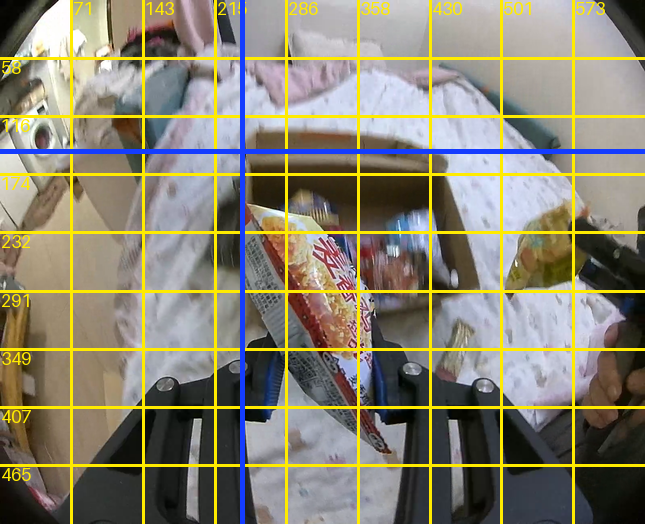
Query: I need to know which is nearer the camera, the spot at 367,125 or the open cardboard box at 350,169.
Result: The open cardboard box at 350,169
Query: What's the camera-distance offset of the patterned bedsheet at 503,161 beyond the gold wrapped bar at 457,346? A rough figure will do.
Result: 36 centimeters
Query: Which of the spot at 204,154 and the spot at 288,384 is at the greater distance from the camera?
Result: The spot at 204,154
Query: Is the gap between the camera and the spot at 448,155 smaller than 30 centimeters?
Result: No
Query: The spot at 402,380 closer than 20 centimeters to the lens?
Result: Yes
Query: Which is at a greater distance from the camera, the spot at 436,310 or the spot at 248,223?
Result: The spot at 436,310
